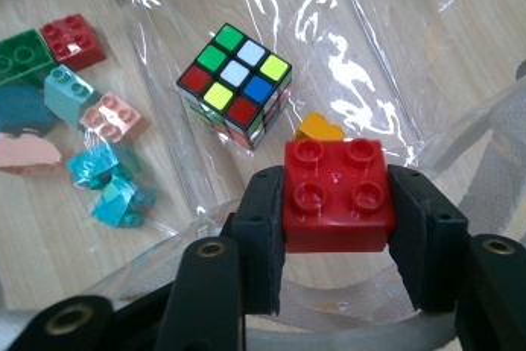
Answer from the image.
If the photo were flipped horizontally, which side would the teal brick at (72, 96) be on, right or left? Answer in JSON.
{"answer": "right"}
If the arm slides the teal brick at (72, 96) to the left in the image, does that move it away from or toward the red block at (338, 219)? Answer in JSON.
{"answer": "away from"}
Which side of the red block at (338, 219) needs a block so the puzzle cube at (233, 84) can't slide sideways into it, right or left, from the camera's view? Answer in JSON.
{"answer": "left"}
Sweeping upward from the bottom border of the picture, would the red block at (338, 219) be reached before the teal brick at (72, 96)? Answer in JSON.
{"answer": "yes"}
